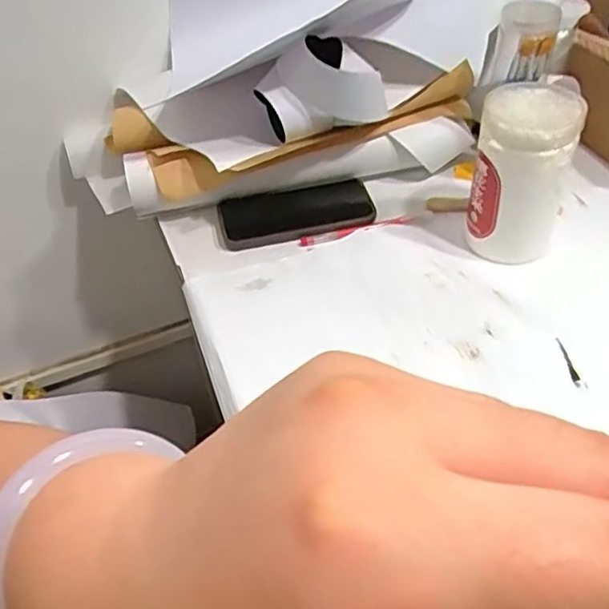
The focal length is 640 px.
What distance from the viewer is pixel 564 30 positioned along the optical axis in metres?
0.74

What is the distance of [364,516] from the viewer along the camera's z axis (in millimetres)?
102

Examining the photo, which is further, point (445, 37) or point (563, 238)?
point (445, 37)

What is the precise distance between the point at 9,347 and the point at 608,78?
860 millimetres

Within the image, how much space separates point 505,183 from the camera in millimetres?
570

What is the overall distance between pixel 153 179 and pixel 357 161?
0.23 meters

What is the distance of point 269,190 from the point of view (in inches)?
27.96

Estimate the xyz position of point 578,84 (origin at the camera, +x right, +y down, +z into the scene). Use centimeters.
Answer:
(32.2, -25.8, 74.7)

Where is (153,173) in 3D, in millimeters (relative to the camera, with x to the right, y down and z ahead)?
(-162, -140, 682)

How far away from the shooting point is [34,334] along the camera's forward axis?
944mm

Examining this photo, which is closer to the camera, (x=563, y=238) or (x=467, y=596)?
(x=467, y=596)

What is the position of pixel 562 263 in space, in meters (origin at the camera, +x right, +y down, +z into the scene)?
(0.254, -0.041, 0.626)

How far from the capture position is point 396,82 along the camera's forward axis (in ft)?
2.42

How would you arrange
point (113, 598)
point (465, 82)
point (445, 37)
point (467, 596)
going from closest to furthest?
point (467, 596) < point (113, 598) < point (465, 82) < point (445, 37)

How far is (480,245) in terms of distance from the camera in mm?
625

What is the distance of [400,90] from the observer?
2.419ft

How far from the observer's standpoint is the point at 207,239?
680mm

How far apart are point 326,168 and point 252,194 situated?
8.7 centimetres

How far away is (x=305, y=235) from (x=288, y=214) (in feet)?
0.27

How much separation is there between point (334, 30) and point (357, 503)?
0.67m

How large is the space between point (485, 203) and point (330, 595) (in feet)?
1.78

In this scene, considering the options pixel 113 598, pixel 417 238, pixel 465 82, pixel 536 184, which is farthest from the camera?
pixel 465 82

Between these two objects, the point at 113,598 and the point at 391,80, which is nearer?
the point at 113,598
